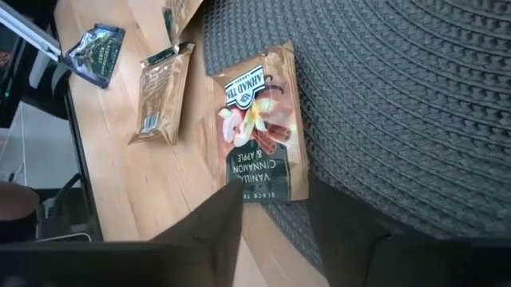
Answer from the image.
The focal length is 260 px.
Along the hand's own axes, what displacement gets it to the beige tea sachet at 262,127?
left 7 mm, then up 23 mm, then forward 14 mm

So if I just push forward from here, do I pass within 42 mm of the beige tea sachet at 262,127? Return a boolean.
true

